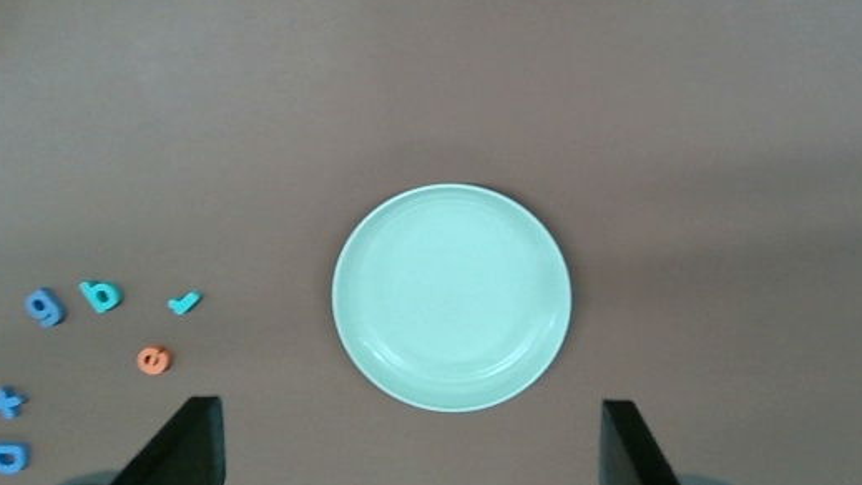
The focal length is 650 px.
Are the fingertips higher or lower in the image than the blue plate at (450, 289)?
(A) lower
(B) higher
A
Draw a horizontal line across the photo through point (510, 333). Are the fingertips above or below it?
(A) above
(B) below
B
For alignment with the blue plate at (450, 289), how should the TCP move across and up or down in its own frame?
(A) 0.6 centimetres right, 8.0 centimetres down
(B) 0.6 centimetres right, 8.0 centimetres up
A
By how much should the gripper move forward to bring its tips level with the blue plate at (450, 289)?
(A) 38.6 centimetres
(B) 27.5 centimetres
A
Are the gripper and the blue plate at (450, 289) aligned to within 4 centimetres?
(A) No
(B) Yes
A
